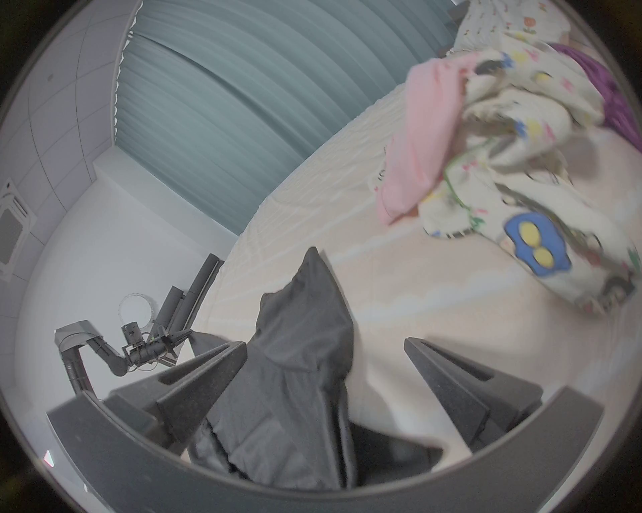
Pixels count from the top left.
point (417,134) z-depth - 0.10 meters
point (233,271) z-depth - 0.67 meters
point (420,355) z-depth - 0.07 meters
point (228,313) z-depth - 0.43 meters
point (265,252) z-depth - 0.46 meters
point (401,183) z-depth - 0.14 meters
